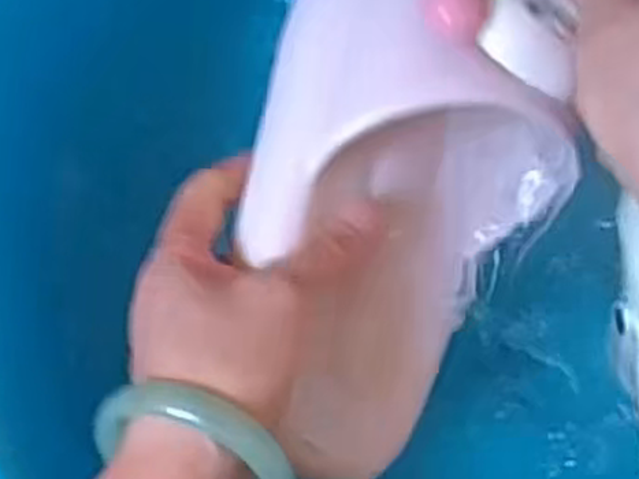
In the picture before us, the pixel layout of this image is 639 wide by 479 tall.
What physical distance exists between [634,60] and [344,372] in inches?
6.01

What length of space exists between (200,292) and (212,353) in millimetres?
30

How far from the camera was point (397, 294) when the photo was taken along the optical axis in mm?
396

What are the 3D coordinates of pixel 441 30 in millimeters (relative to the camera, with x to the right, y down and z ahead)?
(44, -73, 365)

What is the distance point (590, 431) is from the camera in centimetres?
42.7

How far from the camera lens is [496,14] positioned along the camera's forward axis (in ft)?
1.208

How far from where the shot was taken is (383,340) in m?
0.393

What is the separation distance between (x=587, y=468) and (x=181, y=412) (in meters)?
0.198

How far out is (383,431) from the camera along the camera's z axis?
392mm

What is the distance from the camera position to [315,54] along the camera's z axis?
396mm

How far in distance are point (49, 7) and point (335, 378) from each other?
0.564 ft

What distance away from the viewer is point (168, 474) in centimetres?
29.3

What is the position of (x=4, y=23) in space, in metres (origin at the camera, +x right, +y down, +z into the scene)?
(-0.107, -0.073, 0.358)

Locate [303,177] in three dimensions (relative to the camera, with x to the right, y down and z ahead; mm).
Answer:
(-6, -22, 381)

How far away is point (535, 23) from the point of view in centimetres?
37.0

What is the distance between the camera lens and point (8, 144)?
0.364 m

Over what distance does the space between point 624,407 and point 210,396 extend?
207 millimetres

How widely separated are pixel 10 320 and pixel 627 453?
257 mm
